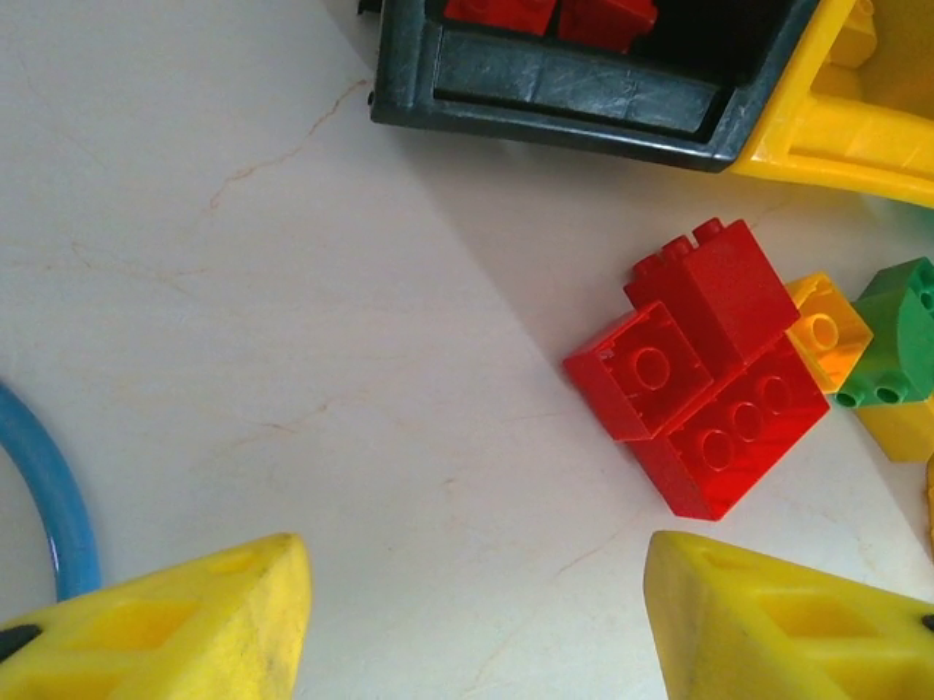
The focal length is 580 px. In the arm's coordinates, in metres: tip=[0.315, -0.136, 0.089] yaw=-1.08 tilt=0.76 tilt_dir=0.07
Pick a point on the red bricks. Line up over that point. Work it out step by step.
Red bricks: at (701, 372)
Where the gripper would land: (383, 530)
Gap right in the image ~ 0.093 m
Gap up in the image ~ 0.045 m
Image right, in the arm's axes = (cos(yaw), sin(yaw)) = (cos(-1.08), sin(-1.08)) = (0.471, -0.882)
Image up, in the arm's axes = (-sin(yaw), cos(yaw)) = (0.882, 0.471)
Move = gap right * image right + gap up * image up = 0.093 * (0.471, -0.882) + 0.045 * (0.882, 0.471) = (0.083, -0.061) m
Goal = tip + move = (0.315, -0.136) + (0.083, -0.061) = (0.398, -0.197) m
Length of the move = sqrt(0.083**2 + (-0.061)**2) = 0.103 m
Lined up before the move (within 0.02 m)? 0.103 >= 0.02, so no
